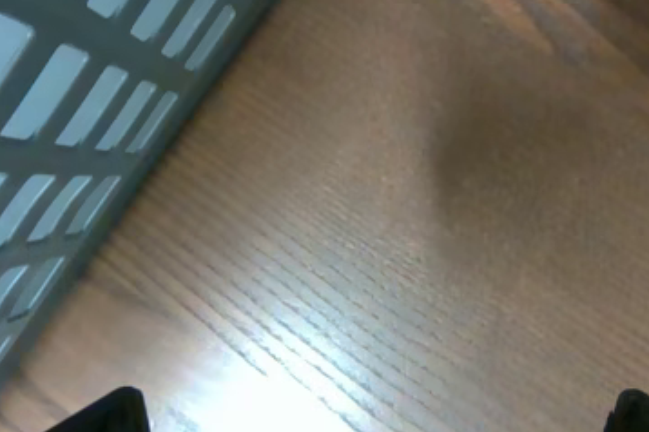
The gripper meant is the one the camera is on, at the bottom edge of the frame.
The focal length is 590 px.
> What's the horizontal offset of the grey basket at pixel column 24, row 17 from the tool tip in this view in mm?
Compared with the fingertips, the grey basket sits off to the side by 70 mm to the left.
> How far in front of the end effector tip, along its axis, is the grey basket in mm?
Along the tool axis, the grey basket sits beyond the tool tip by 54 mm.
